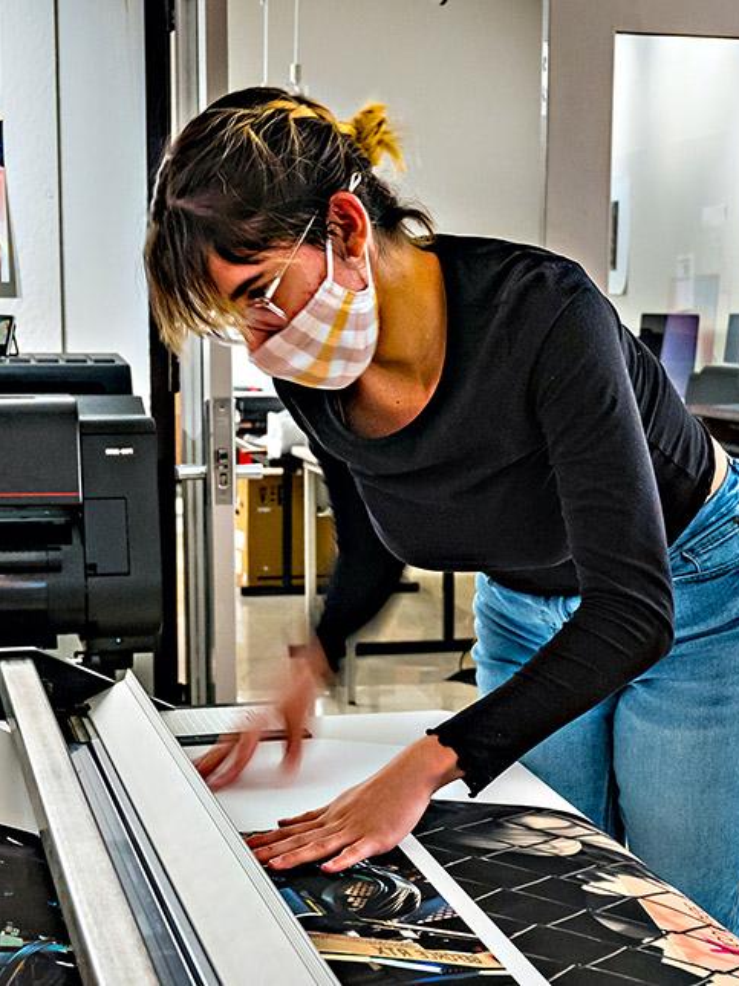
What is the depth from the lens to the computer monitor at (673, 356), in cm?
341.8
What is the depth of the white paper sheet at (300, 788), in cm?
122.0
